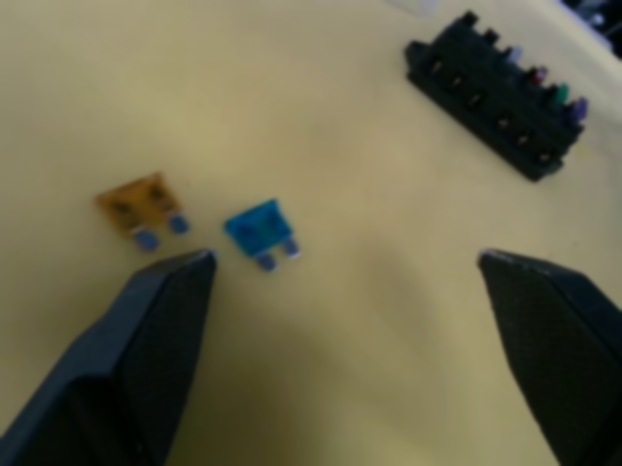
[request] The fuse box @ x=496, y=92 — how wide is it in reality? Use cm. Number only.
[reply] 4.3
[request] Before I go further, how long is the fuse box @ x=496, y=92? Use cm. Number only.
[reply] 9.3
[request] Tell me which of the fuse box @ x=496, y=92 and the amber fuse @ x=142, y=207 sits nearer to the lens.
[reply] amber fuse
